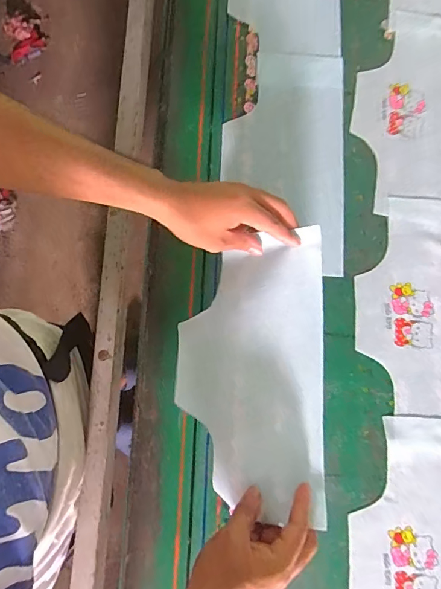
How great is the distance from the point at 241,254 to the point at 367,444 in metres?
0.278

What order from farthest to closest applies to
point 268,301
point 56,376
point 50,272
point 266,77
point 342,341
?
point 50,272
point 266,77
point 342,341
point 268,301
point 56,376

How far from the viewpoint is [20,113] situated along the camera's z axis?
341mm

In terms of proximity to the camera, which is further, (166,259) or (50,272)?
(50,272)

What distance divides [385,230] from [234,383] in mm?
294

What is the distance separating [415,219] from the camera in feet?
1.894

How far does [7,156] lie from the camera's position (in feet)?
1.167

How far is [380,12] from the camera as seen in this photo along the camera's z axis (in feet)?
2.076

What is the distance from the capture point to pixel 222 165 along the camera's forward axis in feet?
1.846

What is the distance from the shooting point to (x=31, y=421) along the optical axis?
353mm

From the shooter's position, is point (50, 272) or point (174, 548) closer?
point (174, 548)

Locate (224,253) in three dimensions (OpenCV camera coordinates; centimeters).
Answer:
(0.4, -5.1, 49.9)

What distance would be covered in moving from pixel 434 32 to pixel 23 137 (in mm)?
632

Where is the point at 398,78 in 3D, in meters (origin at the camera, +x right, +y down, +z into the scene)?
(0.262, -0.321, 0.616)

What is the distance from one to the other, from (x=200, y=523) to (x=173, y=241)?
34.9cm

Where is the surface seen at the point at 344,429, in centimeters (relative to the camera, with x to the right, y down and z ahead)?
(15.1, 16.5, 51.8)

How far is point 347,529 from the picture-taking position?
501 mm

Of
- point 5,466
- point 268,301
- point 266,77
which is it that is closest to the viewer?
point 5,466

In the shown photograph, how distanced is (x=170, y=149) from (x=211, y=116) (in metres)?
0.076

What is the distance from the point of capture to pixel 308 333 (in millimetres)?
472

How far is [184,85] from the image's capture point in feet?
1.931

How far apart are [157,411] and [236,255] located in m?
0.216

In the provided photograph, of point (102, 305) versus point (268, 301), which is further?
point (102, 305)
